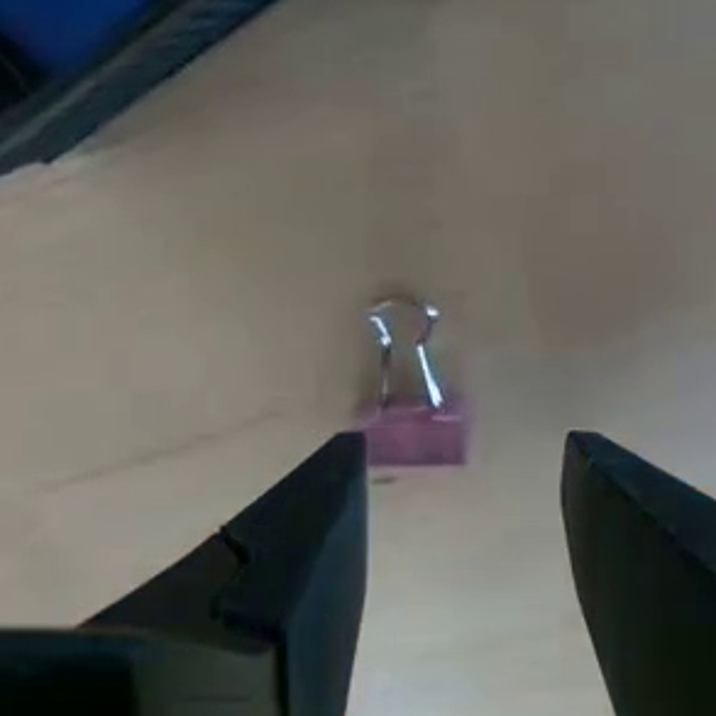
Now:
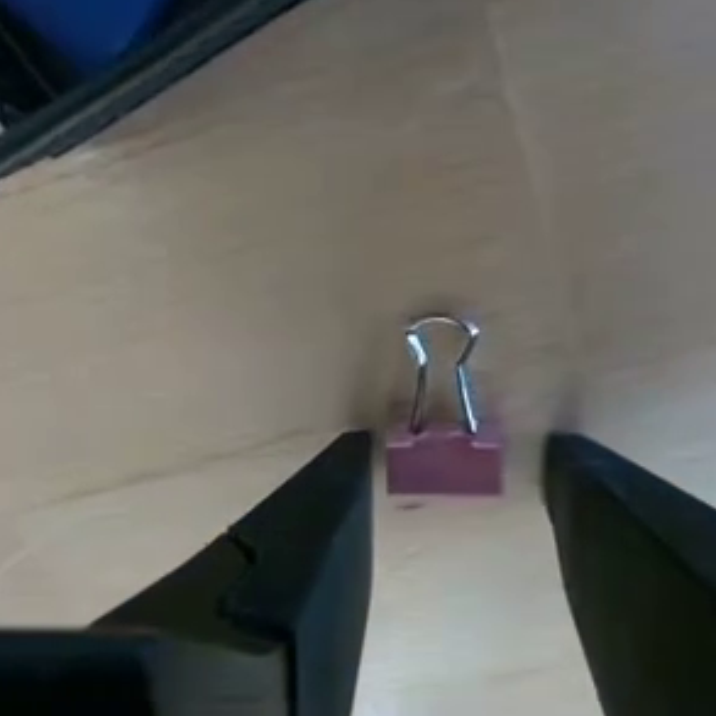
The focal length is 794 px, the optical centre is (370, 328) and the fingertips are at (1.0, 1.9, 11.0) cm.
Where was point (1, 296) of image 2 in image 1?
[4, 289]
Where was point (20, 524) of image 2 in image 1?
[32, 507]
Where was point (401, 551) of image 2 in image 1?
[380, 524]
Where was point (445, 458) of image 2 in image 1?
[412, 431]
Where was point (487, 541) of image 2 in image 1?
[458, 509]
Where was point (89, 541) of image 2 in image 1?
[95, 522]
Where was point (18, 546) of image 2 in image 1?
[31, 528]
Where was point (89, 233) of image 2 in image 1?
[82, 230]
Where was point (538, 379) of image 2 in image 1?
[492, 356]
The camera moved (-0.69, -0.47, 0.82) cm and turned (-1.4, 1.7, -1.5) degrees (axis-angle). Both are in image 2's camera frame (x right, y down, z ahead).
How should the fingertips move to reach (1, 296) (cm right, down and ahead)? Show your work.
In image 1: (4, 289)
Lens distortion: small
Corrected for the turn = (4, 289) rotated by (1.4, -1.7, 1.5) degrees = (-24, 259)
Parallax in y = 259 − 296 = -37 px
Pixels from centre = 259 − 328 = -69 px
Depth = (focal length × move down − pixels from centre × move ahead) / parallax = (794 × (-0.47) − (-69) × 0.82) / (-37) = (-373.18 − (-56.58)) / (-37) = -316.6 / (-37) = 8.6 cm
Right of the camera = (x − centre x) × depth / focal length = (1 − 370) × 8.6 / 794 = -4.0 cm
Down from the camera = (y − centre y) × depth / focal length = (296 − 328) × 8.6 / 794 = -0.3 cm
From the fingertips = (right, down, depth) − fingertips = (-4.0, -0.3, 8.6) − (1.0, 1.9, 11.0) = (-5.0, -2.2, -2.4) cm
Would closing now pinch that exact spot? no
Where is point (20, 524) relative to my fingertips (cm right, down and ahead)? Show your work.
In image 1: (32, 507)
Lens distortion: small
Corrected for the turn = (32, 507) rotated by (1.4, -1.7, 1.5) degrees = (1, 480)
Parallax in y = 480 − 524 = -44 px
Pixels from centre = 480 − 328 = 152 px
Depth = (focal length × move down − pixels from centre × move ahead) / parallax = (794 × (-0.47) − 152 × 0.82) / (-44) = (-373.18 − 124.64) / (-44) = -497.82 / (-44) = 11.3 cm
Right of the camera = (x − centre x) × depth / focal length = (20 − 370) × 11.3 / 794 = -5.0 cm
Down from the camera = (y − centre y) × depth / focal length = (524 − 328) × 11.3 / 794 = 2.8 cm
From the fingertips = (right, down, depth) − fingertips = (-5.0, 2.8, 11.3) − (1.0, 1.9, 11.0) = (-6.0, 0.9, 0.3) cm
Would closing now pinch that exact spot? no
